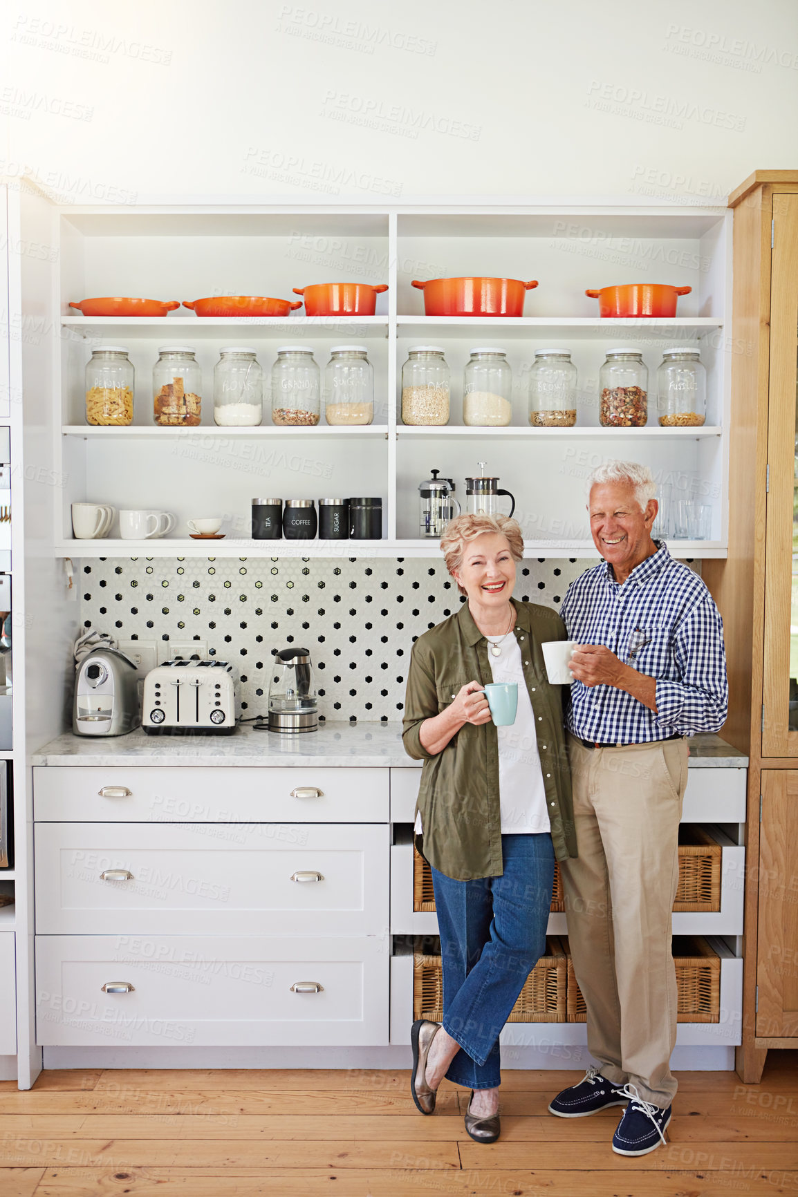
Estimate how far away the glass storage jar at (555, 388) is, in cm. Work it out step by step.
Edge pixels: (553, 349), (552, 426)
Physical size ≈ 22.5 cm
Size in pixels = √((553 - 552)² + (426 - 349)²) = 77 px
Focal length ≈ 960 px
Distance = focal length · physical size / size in pixels = 960 · 22.5 / 77 = 280.5 cm
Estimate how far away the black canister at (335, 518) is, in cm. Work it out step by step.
Edge pixels: (333, 497), (333, 539)
Physical size ≈ 12.2 cm
Size in pixels = 539 - 497 = 42 px
Distance = focal length · physical size / size in pixels = 960 · 12.2 / 42 = 278.9 cm
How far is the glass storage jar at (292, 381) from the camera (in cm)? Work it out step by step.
Edge pixels: (295, 346), (295, 425)
Physical size ≈ 23.0 cm
Size in pixels = 425 - 346 = 79 px
Distance = focal length · physical size / size in pixels = 960 · 23.0 / 79 = 279.5 cm
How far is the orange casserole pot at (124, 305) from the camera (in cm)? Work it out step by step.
Edge pixels: (69, 304), (180, 306)
Physical size ≈ 31.7 cm
Size in pixels = √((180 - 69)² + (306 - 304)²) = 111 px
Distance = focal length · physical size / size in pixels = 960 · 31.7 / 111 = 274.2 cm
